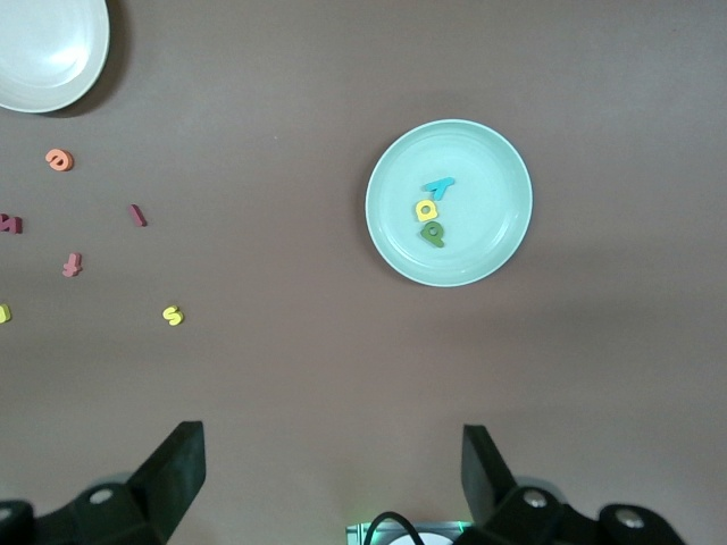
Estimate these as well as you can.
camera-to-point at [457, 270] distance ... 557 millimeters
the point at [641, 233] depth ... 554 millimeters
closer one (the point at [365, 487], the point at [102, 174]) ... The point at [102, 174]
